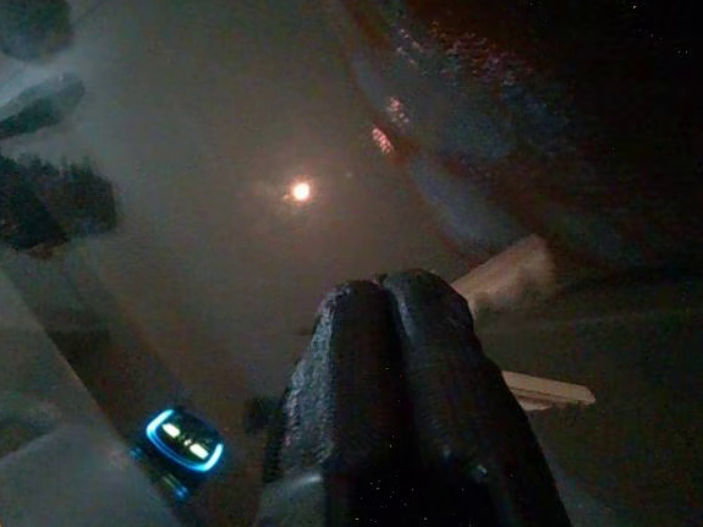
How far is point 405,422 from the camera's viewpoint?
0.207ft

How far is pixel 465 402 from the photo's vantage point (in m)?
0.062

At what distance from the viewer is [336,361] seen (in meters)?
0.068

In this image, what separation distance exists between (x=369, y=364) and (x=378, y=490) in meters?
0.016

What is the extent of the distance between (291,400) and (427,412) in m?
0.018

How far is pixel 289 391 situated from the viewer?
0.229ft

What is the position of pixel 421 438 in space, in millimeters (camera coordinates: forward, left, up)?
(61, -9, -21)

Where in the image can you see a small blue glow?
(184, 440)

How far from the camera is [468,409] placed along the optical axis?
2.43 inches

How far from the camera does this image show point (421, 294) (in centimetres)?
8.3

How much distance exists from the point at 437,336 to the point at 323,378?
0.018 meters

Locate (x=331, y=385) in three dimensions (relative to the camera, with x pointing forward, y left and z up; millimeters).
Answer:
(65, 3, -16)

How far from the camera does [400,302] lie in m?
0.084

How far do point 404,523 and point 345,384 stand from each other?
0.018 metres

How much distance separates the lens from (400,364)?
0.235 feet
